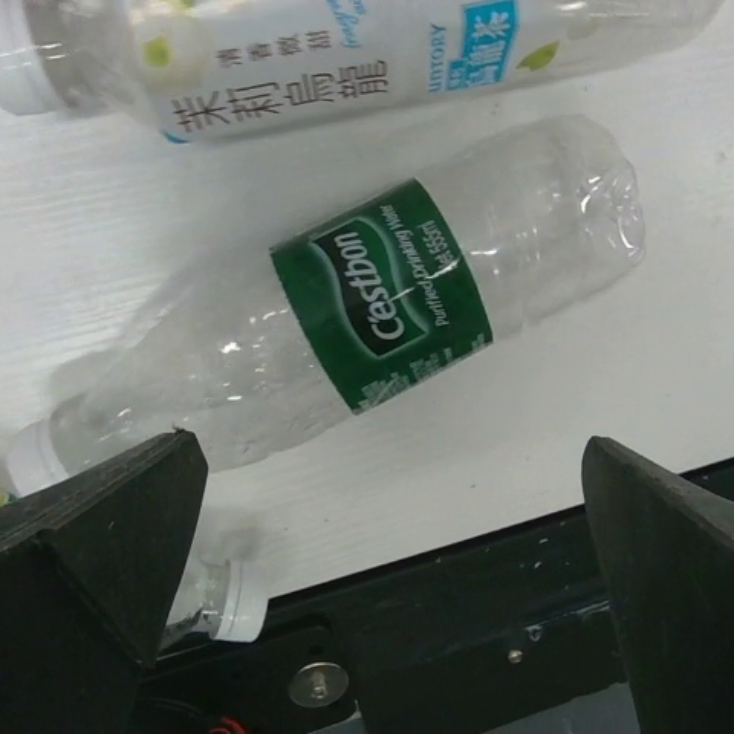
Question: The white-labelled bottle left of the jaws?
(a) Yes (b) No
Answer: (a)

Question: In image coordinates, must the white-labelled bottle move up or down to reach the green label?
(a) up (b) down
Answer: (b)

